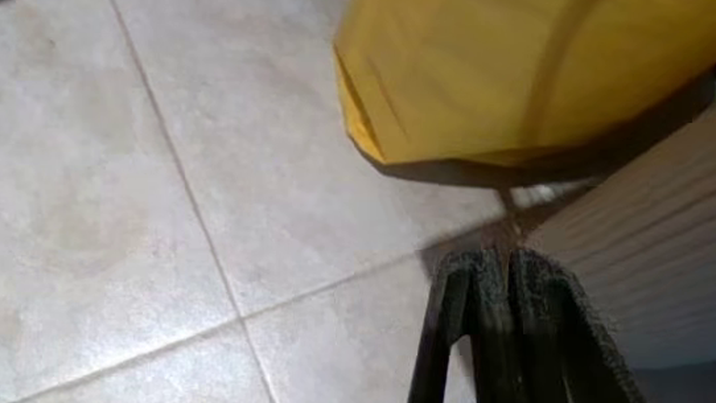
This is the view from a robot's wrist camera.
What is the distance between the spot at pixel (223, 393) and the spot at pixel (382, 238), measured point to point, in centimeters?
20.2 cm
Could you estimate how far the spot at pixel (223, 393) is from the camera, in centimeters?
75.5 cm
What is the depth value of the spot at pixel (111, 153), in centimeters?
78.8 cm
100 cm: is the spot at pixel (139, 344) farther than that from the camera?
nope
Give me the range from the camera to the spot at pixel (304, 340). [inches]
30.7 in
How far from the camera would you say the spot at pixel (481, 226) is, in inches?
32.6 in
